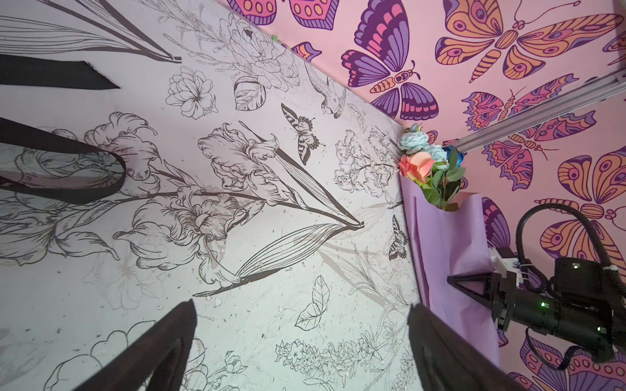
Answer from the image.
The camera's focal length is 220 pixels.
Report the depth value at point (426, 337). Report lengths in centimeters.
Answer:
about 8.0 centimeters
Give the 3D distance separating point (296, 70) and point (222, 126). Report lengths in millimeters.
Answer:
about 196 millimeters
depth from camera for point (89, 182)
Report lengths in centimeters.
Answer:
about 18.3 centimeters
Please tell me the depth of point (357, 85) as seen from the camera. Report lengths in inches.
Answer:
about 20.2 inches
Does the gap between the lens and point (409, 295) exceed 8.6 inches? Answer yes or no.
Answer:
yes
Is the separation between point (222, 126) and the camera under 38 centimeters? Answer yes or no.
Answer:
yes
